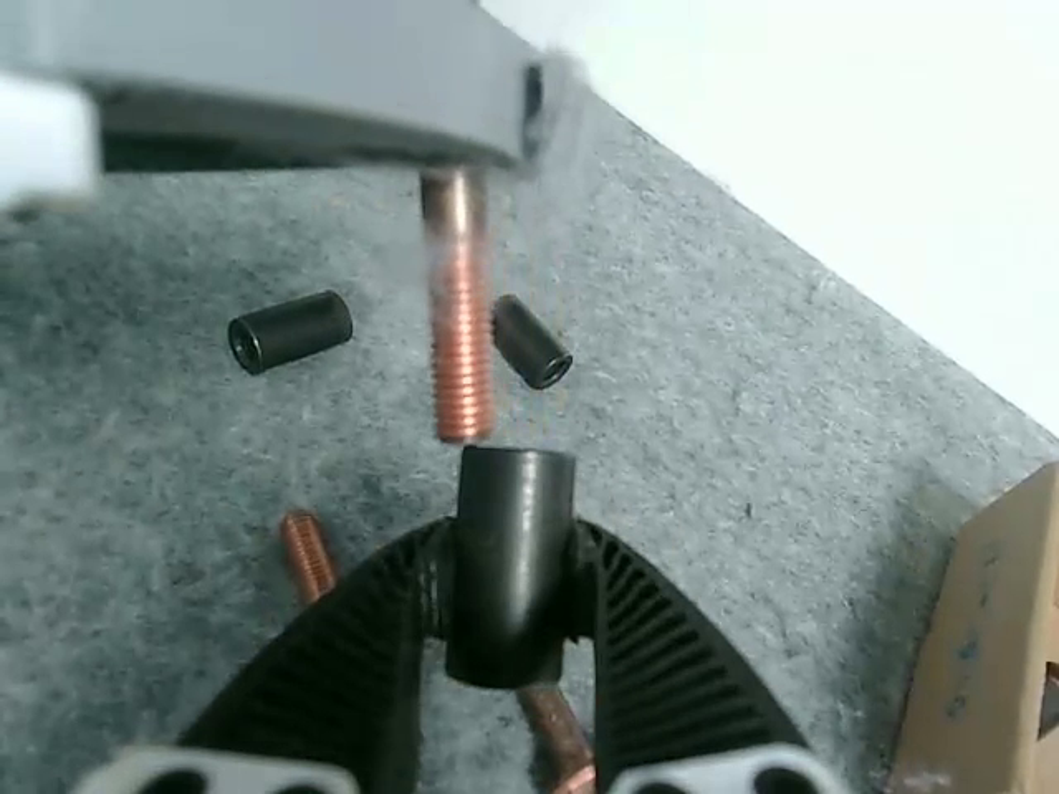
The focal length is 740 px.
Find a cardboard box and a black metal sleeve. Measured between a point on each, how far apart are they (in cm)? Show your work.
Cardboard box: pixel (972, 740), depth ≈ 19.5 cm
Black metal sleeve: pixel (277, 334), depth ≈ 22.5 cm
Difference across the image ≈ 22.1 cm
Depth difference = 22.5 − 19.5 = 3.0 cm
Straight-line distance = √(difference across the image² + depth difference²) = √(22.1² + 3.0²) = 22.3 cm
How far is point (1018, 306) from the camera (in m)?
0.39
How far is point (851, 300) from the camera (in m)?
0.41
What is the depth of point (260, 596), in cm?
18.5
